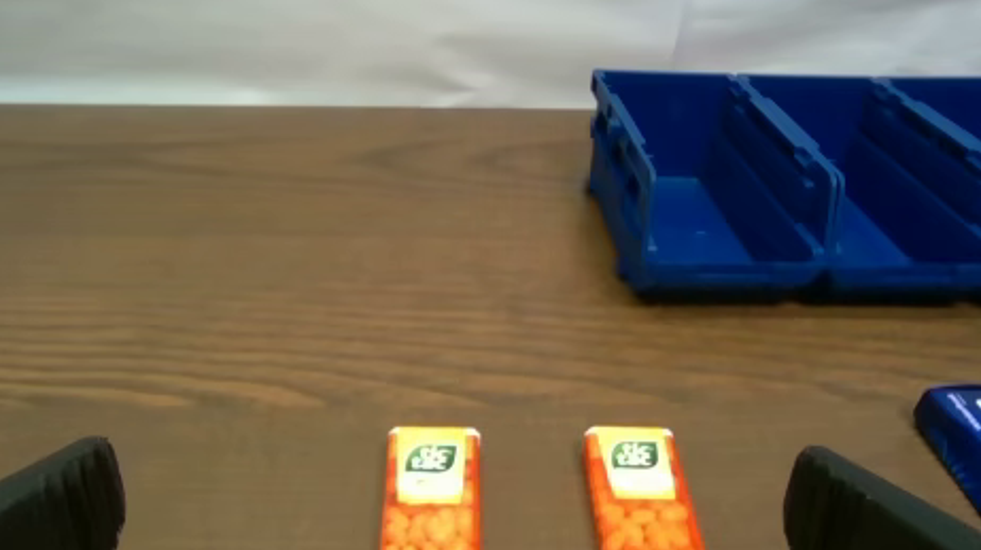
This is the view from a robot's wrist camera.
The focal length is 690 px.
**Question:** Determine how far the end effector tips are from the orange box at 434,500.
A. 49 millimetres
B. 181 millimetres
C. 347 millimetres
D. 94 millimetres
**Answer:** B

